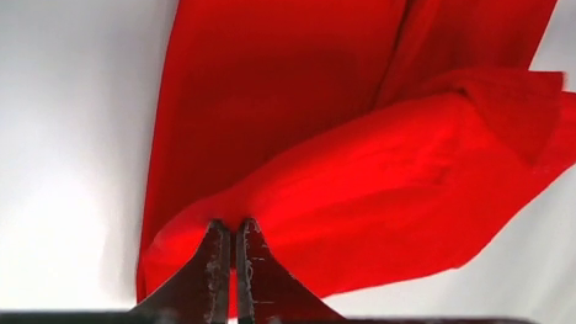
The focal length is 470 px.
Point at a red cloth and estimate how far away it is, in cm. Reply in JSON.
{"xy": [351, 100], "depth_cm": 22.7}
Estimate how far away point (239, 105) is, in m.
0.210
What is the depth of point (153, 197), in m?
0.212
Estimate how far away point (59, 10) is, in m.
0.168
